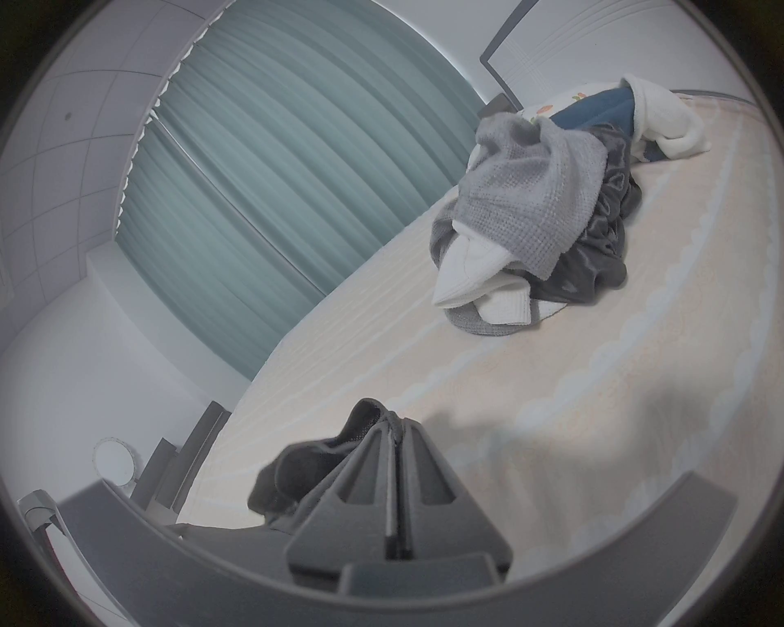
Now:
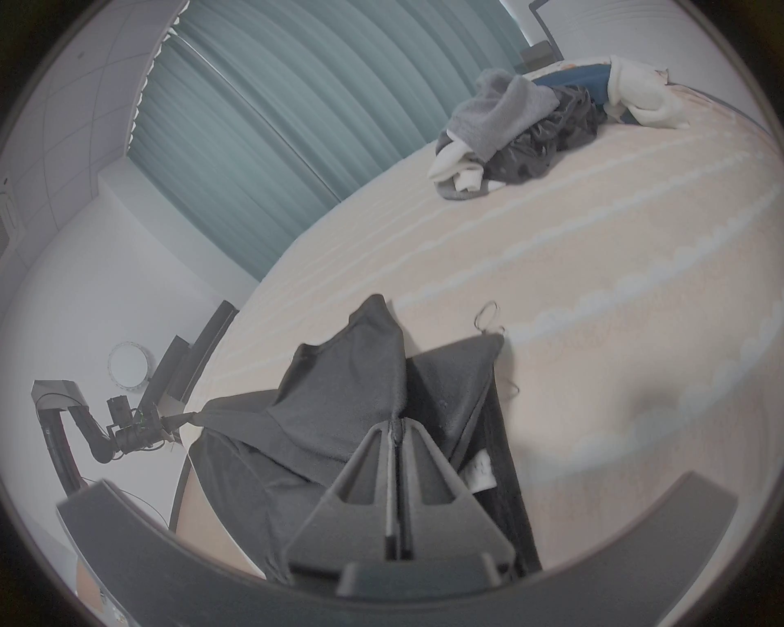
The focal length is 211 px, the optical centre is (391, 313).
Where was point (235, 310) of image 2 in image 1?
[226, 411]
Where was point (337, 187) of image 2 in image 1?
[321, 282]
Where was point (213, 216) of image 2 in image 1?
[199, 313]
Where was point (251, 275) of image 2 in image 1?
[242, 374]
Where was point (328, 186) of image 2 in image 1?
[312, 282]
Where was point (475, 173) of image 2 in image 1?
[519, 295]
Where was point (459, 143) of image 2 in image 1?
[490, 247]
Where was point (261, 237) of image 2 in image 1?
[249, 335]
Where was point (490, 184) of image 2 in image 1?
[541, 308]
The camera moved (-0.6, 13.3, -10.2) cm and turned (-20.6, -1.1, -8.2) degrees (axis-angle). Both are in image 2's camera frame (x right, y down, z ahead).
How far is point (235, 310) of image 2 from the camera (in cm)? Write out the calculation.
Same point in image 1: (226, 411)
Lens distortion: too large to triangulate
Depth by eye ≈ 202.9 cm
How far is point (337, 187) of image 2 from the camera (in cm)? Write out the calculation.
Same point in image 1: (321, 282)
Lens distortion: too large to triangulate
Depth by eye ≈ 145.8 cm
